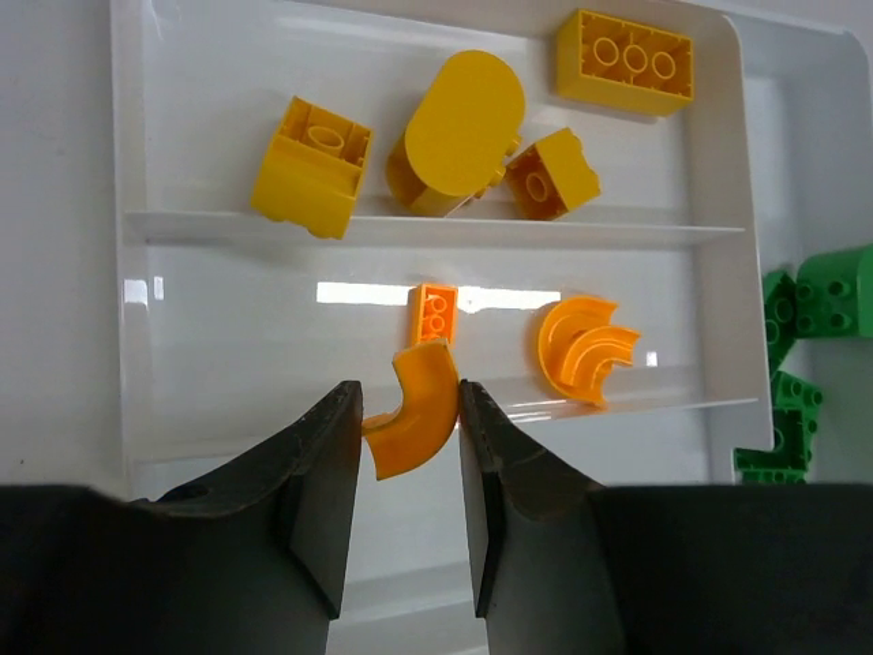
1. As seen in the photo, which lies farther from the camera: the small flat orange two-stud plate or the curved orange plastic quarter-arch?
small flat orange two-stud plate
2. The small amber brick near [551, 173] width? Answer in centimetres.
3.6
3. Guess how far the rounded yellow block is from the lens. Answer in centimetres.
20.4
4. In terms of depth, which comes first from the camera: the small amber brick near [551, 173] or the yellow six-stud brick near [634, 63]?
small amber brick
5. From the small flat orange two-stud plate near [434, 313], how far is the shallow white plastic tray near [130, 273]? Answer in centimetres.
11.1
